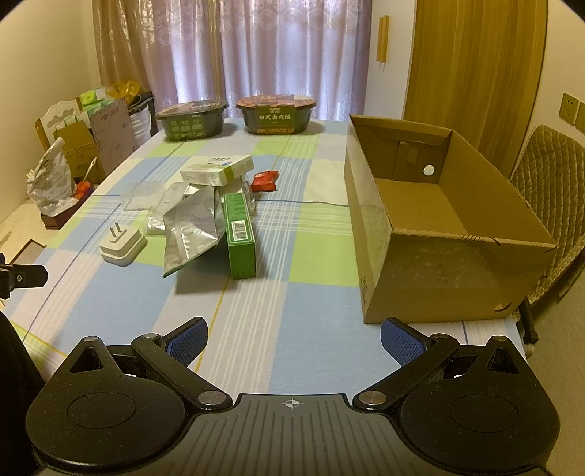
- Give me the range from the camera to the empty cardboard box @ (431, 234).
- Looking through the camera, the empty cardboard box @ (431, 234) is about 202 millimeters away.
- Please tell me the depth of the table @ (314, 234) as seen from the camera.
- From the lens, the table @ (314, 234) is about 399 millimeters away.
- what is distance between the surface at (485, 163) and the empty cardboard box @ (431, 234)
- The direct distance between the surface at (485, 163) and the empty cardboard box @ (431, 234) works out to 261 millimeters.
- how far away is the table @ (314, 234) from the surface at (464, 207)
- The surface at (464, 207) and the table @ (314, 234) sit about 277 millimeters from each other.
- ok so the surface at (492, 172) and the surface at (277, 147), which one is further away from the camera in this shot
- In this photo, of the surface at (492, 172) and the surface at (277, 147), the more distant one is the surface at (277, 147).
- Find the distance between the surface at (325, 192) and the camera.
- The camera depth at the surface at (325, 192) is 480 millimeters.
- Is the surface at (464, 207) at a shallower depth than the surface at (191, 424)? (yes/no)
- no
